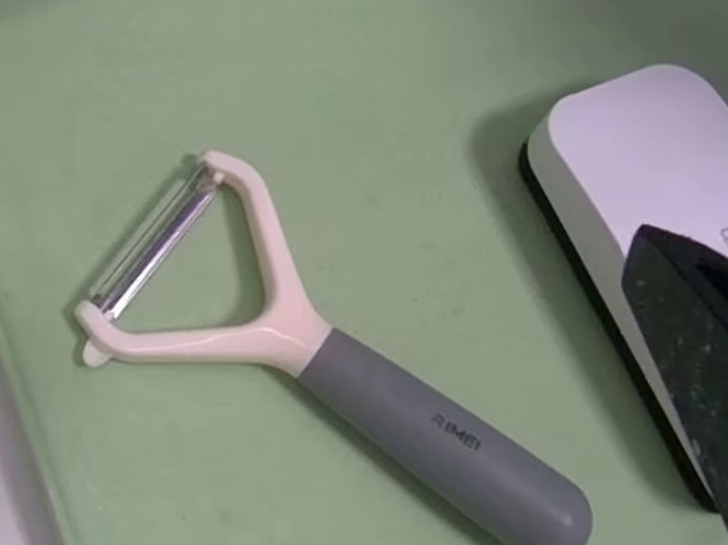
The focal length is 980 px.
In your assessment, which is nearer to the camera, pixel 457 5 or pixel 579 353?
pixel 579 353

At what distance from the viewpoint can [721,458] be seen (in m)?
0.11

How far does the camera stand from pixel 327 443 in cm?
26.4

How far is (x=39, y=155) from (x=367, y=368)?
10.7cm

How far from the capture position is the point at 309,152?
29.0cm

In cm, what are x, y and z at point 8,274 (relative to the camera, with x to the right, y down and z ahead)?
(-9.5, 0.1, 24.8)

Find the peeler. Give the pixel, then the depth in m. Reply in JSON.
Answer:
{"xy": [442, 446], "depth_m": 0.254}

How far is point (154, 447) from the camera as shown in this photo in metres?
0.25

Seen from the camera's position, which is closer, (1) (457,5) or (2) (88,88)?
(2) (88,88)

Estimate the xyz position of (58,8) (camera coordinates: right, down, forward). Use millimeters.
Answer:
(-90, -78, 277)

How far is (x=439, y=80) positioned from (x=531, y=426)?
0.360ft

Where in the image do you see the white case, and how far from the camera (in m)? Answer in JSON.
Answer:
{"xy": [713, 185], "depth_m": 0.296}

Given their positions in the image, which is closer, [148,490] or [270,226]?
[148,490]

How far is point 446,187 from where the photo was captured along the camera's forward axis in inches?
11.90

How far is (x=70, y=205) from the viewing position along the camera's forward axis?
25.9 cm

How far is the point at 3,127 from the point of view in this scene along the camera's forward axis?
26.0 centimetres

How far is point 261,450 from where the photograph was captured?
25.7 centimetres

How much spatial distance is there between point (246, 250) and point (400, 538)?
8.8 cm

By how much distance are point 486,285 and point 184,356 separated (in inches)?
3.74
